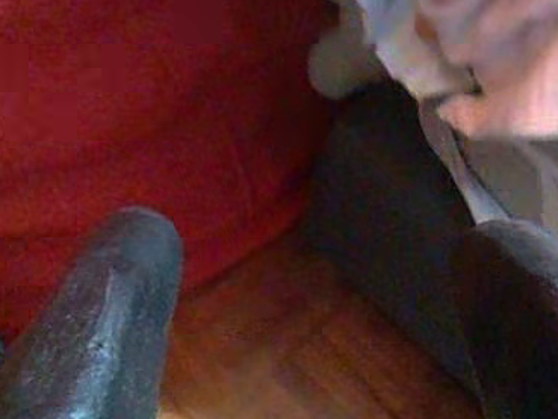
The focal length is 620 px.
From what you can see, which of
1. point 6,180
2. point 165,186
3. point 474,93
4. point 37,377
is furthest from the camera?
point 165,186

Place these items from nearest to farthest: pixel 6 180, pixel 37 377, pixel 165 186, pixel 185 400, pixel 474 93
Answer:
pixel 37 377 → pixel 474 93 → pixel 6 180 → pixel 165 186 → pixel 185 400

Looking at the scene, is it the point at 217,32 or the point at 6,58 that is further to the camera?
the point at 217,32

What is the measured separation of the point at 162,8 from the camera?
0.324 meters

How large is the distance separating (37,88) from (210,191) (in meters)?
0.201

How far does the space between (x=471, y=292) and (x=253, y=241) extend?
19.16 inches

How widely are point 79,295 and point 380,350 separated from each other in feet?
1.746

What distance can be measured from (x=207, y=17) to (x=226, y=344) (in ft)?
1.047

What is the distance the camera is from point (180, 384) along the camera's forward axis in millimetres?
551

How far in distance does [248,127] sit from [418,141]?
142 mm

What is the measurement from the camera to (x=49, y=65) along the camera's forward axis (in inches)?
11.88

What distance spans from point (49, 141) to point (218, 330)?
0.288 m

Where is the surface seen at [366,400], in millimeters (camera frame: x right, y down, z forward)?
(79, 174, 555)

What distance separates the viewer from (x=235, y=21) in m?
0.379

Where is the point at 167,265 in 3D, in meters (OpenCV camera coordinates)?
(-0.016, 0.008, 0.088)

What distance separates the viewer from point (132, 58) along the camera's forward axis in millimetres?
336

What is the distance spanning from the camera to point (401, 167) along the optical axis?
39.7cm

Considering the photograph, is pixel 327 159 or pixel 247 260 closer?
pixel 327 159

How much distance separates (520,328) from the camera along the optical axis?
80 millimetres

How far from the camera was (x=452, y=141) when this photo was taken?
355mm

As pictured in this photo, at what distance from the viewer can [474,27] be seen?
0.789 ft

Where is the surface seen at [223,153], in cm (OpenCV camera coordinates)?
(-4.4, -4.3, 46.9)

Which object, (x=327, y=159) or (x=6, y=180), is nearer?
(x=6, y=180)
